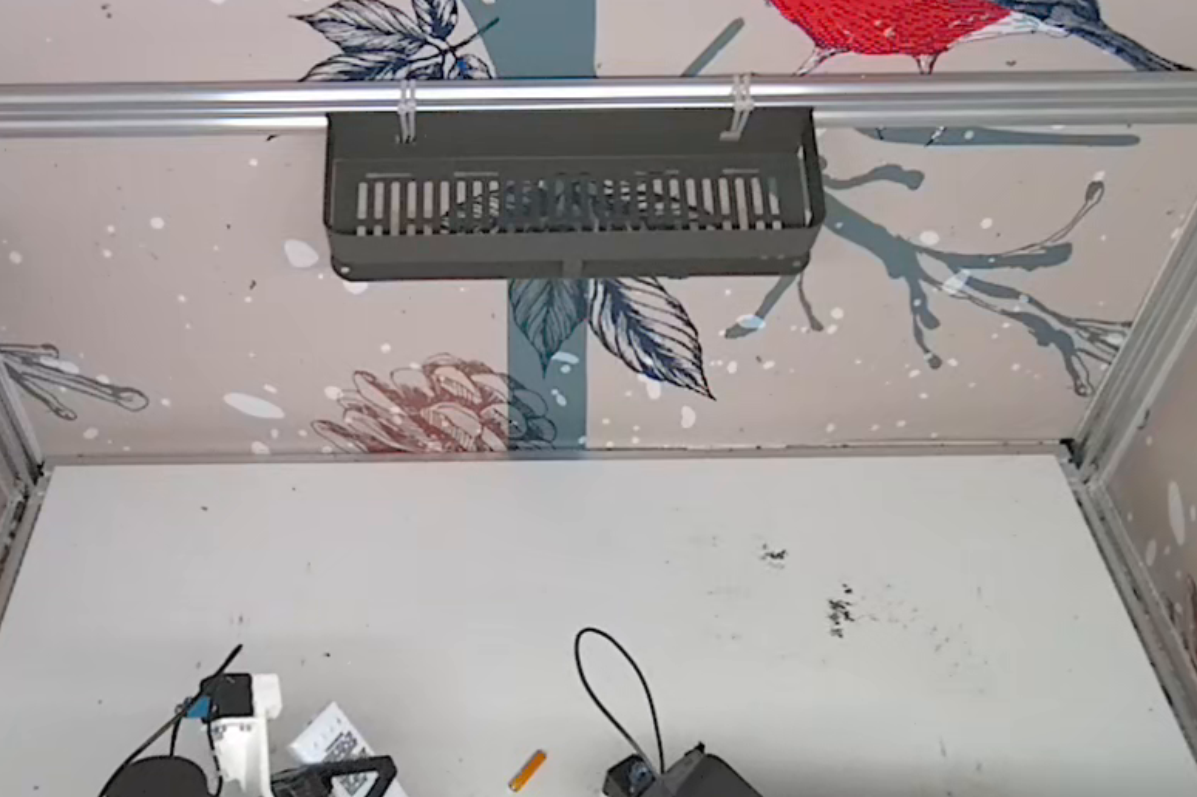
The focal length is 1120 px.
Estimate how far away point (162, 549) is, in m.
1.191
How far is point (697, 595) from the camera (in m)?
1.123
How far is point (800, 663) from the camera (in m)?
1.072
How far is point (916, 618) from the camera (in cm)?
110.1
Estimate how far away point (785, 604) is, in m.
1.124
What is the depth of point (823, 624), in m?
1.102
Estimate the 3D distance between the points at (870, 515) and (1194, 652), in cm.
33.4
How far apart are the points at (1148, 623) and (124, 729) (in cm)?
101.5
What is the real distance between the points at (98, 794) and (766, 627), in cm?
68.6
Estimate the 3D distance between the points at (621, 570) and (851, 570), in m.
0.233
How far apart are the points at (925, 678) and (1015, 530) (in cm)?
22.9
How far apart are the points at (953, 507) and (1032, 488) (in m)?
0.100
